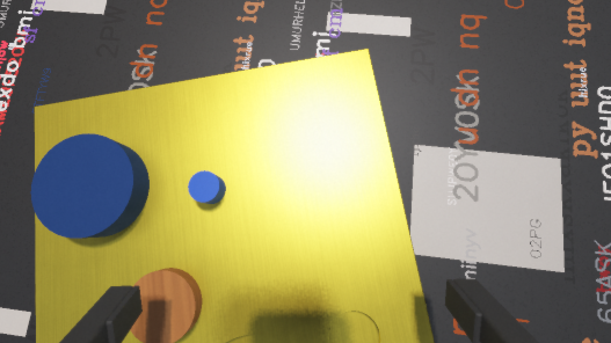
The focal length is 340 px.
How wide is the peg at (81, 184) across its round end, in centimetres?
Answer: approx. 4.7 cm
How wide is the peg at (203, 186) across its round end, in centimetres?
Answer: approx. 1.4 cm
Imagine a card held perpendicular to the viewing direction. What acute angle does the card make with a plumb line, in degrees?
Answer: approx. 81 degrees
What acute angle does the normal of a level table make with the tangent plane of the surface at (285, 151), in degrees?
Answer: approx. 90 degrees
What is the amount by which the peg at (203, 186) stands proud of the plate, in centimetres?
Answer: approx. 1.2 cm
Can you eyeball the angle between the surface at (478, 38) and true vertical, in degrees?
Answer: approx. 90 degrees
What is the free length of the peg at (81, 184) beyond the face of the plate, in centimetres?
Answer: approx. 1.6 cm
